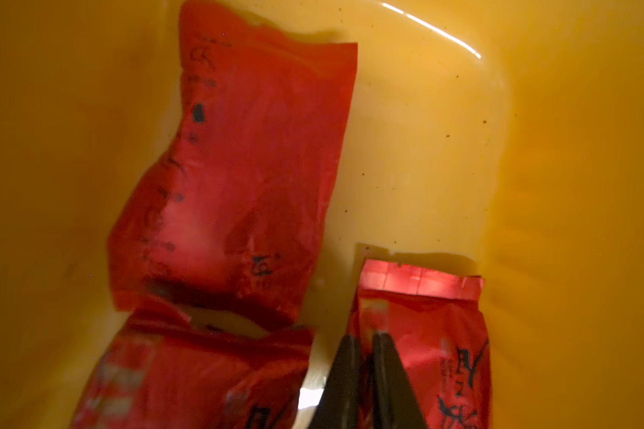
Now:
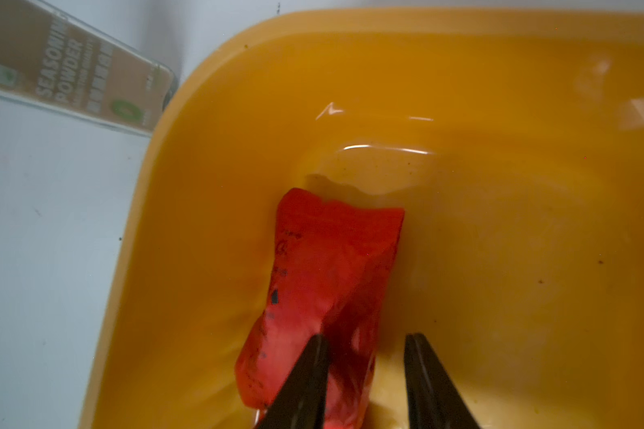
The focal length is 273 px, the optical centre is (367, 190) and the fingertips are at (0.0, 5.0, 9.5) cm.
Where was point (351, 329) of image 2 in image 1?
[307, 169]
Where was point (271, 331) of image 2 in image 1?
[192, 162]
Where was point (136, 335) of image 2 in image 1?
out of view
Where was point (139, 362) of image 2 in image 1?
out of view
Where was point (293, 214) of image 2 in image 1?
[212, 21]
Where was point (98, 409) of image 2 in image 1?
out of view
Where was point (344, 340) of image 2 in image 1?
[297, 181]
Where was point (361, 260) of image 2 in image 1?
[317, 89]
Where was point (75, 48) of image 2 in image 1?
out of view
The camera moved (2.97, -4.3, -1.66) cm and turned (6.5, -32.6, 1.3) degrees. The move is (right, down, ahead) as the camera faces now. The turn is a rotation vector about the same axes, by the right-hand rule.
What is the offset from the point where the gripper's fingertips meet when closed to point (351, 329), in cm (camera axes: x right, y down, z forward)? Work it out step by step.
In image 1: (307, 169)
Lens distortion: small
With the camera's turn undone = (307, 169) rotated by (-6.5, 32.6, -1.3) degrees = (467, 200)
Shift in y = 200 − 329 = -129 px
Pixels from centre = 200 − 190 = 10 px
Depth = (focal length × move down − pixels from centre × move ahead) ÷ shift = (273 × (-4.3) − 10 × (-1.66)) ÷ (-129) = (-1173.9 − (-16.6)) ÷ (-129) = -1157.3 ÷ (-129) = 9.0 cm
Right of the camera ≈ -0.5 cm
Down from the camera ≈ 4.3 cm
Offset = (right, down, depth) − fingertips = (-0.5, 4.3, 9.0) − (0.0, 5.0, 9.5) = (-0.5, -0.7, -0.5) cm
If I closed now, would that point be between the fingertips? yes
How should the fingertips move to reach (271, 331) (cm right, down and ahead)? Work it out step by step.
In image 1: (192, 162)
Lens distortion: small
With the camera's turn undone = (192, 162) rotated by (-6.5, 32.6, -1.3) degrees = (367, 198)
Shift in y = 198 − 331 = -133 px
Pixels from centre = 198 − 190 = 8 px
Depth = (focal length × move down − pixels from centre × move ahead) ÷ shift = (273 × (-4.3) − 8 × (-1.66)) ÷ (-133) = (-1173.9 − (-13.28)) ÷ (-133) = -1160.62 ÷ (-133) = 8.7 cm
Right of the camera ≈ -3.1 cm
Down from the camera ≈ 4.2 cm
Offset = (right, down, depth) − fingertips = (-3.1, 4.2, 8.7) − (0.0, 5.0, 9.5) = (-3.1, -0.8, -0.8) cm
If I closed now, would that point be between the fingertips? maybe
